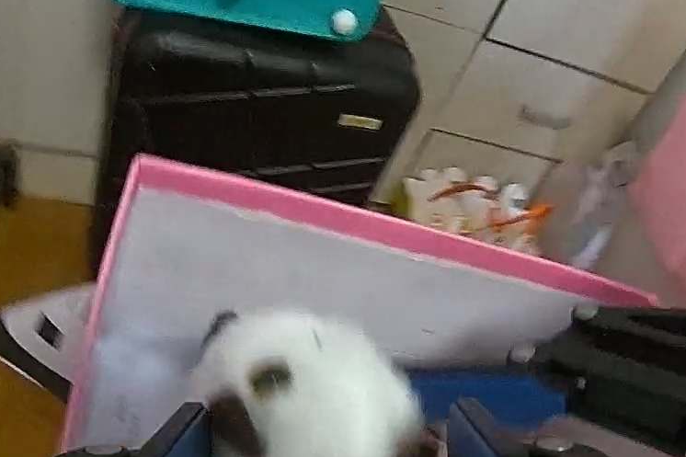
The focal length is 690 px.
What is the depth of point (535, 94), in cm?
106.0
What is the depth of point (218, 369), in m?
0.152
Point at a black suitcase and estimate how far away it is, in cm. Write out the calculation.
Position in the image: (304, 113)
Opposite edges: (105, 136), (400, 137)
Size in pixels = √((400 - 105)² + (137 - 136)²) = 295 px
Physical size ≈ 35.0 cm
Depth = focal length × physical size / size in pixels = 690 × 35.0 / 295 = 81.9 cm
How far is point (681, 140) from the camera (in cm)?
87.6
